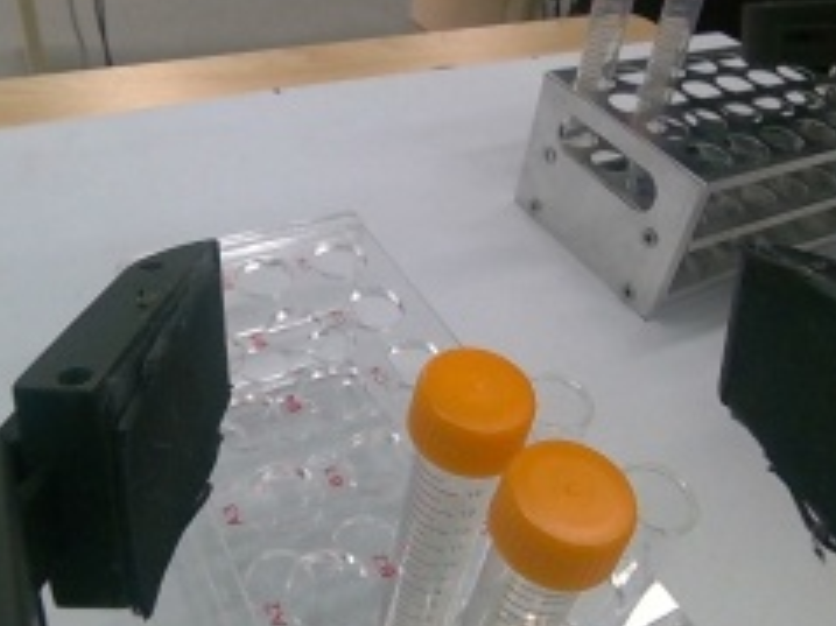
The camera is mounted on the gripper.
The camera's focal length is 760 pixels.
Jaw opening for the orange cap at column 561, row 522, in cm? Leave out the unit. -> 2.0
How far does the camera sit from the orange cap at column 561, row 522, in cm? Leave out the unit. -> 11.0
